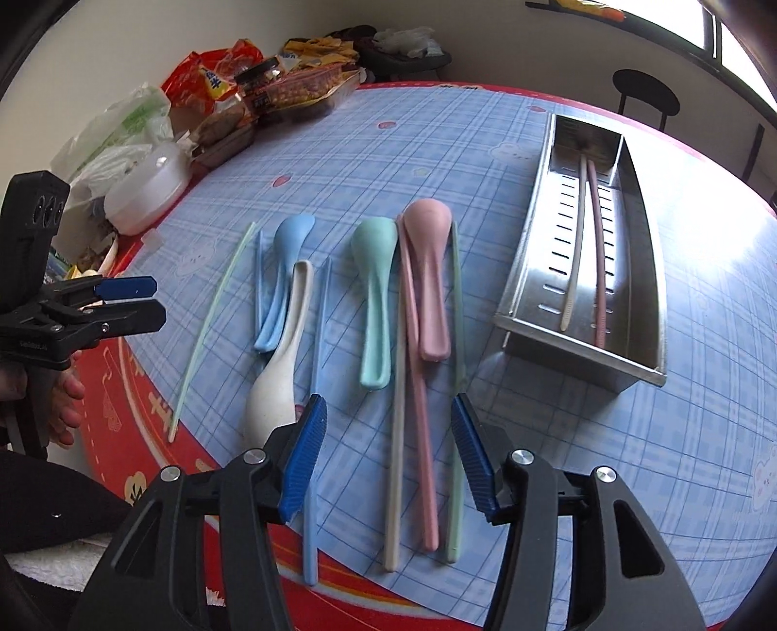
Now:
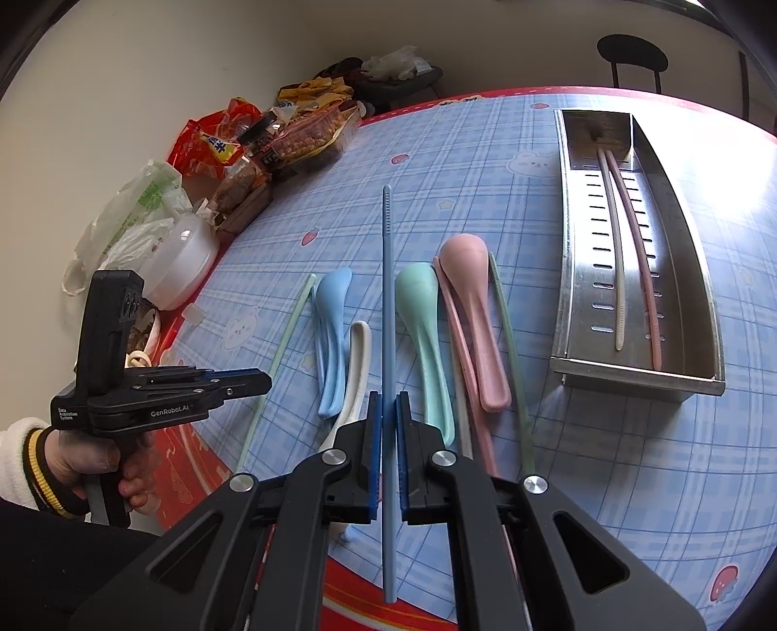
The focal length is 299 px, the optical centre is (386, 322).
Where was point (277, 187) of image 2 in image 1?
[261, 131]
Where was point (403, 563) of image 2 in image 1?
[322, 508]
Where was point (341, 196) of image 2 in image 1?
[321, 148]
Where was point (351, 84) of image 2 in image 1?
[358, 50]
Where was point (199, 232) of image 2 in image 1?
[175, 161]
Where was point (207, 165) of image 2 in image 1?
[198, 98]
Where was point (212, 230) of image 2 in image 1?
[188, 161]
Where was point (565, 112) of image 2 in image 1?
[558, 117]
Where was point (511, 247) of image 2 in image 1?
[475, 220]
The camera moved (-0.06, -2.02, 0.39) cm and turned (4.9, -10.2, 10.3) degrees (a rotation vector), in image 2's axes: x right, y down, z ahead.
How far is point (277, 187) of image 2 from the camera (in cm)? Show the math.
Same point in image 1: (261, 131)
Lens distortion: too large to triangulate
Estimated depth ≈ 53.1 cm
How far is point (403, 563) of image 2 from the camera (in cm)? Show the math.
Same point in image 1: (322, 508)
Lens distortion: too large to triangulate
Estimated depth ≈ 13.0 cm
